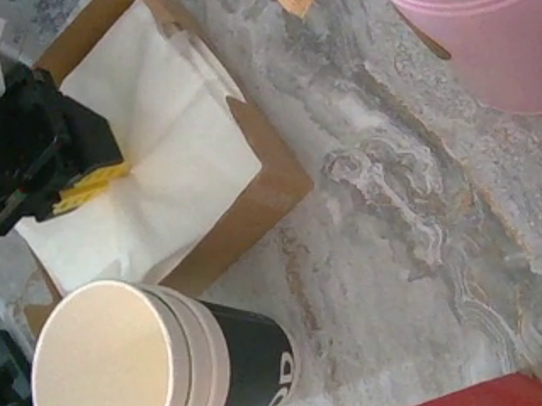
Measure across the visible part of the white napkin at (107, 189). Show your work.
Real size ≈ 20.6 cm
Edges: (42, 264), (219, 61)
Size in the image = √((219 − 42)² + (264 − 61)²) = 269 px
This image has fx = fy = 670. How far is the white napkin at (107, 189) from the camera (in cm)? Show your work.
Distance from the camera = focal length × real size / size in the image = 670 × 20.6 / 269 = 51.3 cm
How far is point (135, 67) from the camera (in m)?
0.49
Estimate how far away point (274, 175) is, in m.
0.41
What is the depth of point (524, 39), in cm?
28.4
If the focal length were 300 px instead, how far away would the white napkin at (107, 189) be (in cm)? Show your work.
Distance from the camera = focal length × real size / size in the image = 300 × 20.6 / 269 = 23.0 cm
